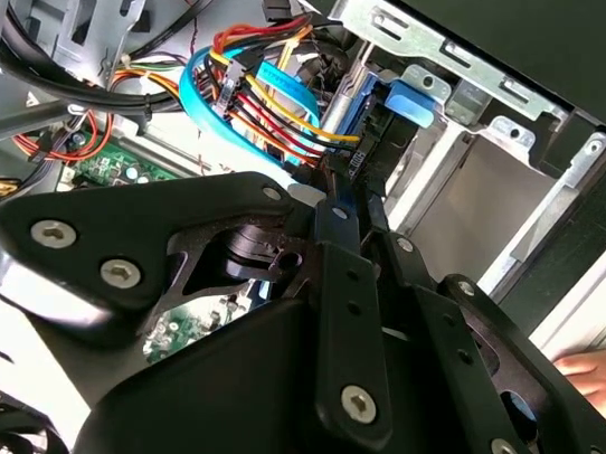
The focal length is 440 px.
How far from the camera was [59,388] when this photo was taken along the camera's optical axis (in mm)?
66

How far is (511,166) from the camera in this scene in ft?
0.70

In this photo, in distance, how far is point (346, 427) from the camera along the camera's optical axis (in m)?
0.06

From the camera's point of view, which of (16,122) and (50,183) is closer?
(16,122)

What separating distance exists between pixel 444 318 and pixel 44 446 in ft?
1.21

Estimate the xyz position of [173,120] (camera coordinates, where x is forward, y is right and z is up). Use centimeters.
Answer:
(31.6, -9.1, 7.6)

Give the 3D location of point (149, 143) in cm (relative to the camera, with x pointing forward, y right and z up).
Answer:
(32.3, -11.1, 6.0)

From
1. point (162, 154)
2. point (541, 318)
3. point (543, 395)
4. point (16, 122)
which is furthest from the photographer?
point (162, 154)

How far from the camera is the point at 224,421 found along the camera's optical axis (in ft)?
0.20

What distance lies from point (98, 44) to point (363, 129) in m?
0.17

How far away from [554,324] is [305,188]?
1.076ft

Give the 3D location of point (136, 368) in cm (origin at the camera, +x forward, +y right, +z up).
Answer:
(7.0, -2.6, -2.2)

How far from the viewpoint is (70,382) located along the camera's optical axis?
64 mm

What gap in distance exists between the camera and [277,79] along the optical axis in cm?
19.6

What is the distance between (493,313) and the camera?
4.45 inches

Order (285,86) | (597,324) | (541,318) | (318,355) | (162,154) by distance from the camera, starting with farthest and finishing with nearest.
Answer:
(597,324), (162,154), (285,86), (541,318), (318,355)

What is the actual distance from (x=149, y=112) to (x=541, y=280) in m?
0.22

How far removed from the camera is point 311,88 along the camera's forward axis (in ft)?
0.91

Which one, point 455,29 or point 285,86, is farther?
point 285,86

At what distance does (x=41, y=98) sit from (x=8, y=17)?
104 millimetres

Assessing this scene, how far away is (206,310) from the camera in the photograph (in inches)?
14.39

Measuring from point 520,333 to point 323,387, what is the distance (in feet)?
0.23

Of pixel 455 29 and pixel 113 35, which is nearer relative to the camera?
pixel 455 29
